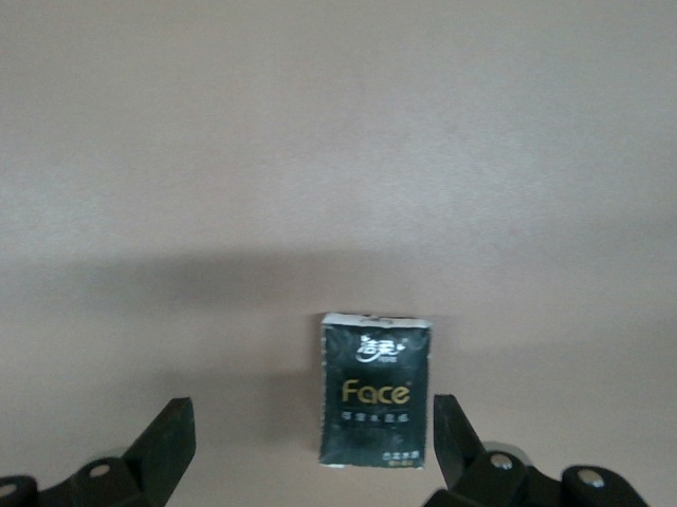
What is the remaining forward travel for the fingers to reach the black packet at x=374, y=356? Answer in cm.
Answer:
3.2 cm
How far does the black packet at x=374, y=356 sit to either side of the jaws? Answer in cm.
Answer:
right by 2.7 cm
